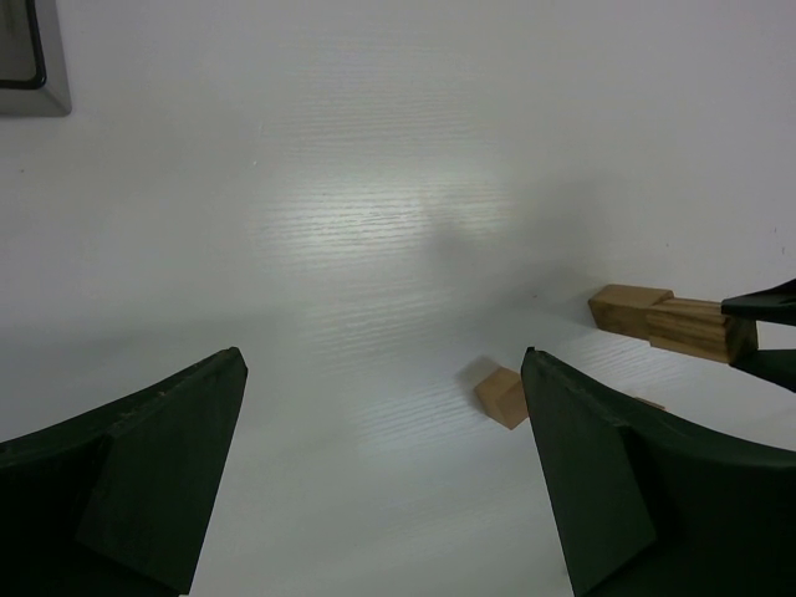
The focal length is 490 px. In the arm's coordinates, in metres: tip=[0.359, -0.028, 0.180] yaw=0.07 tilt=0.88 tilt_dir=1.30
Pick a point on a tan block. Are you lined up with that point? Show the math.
Tan block: pixel (501, 394)
Going straight down, the gripper lands at: (290, 314)
Gap right in the image ~ 0.143 m
Gap up in the image ~ -0.061 m
Image right, in the arm's axes = (cos(yaw), sin(yaw)) = (cos(0.07), sin(0.07)) = (0.998, 0.070)
Image up, in the arm's axes = (-sin(yaw), cos(yaw)) = (-0.070, 0.998)
Move = gap right * image right + gap up * image up = 0.143 * (0.998, 0.070) + (-0.061) * (-0.070, 0.998) = (0.147, -0.051) m
Goal = tip + move = (0.359, -0.028) + (0.147, -0.051) = (0.506, -0.079) m
Length of the move = sqrt(0.147**2 + (-0.051)**2) = 0.156 m
Lined up (within 0.02 m)? 0.156 >= 0.02, so no
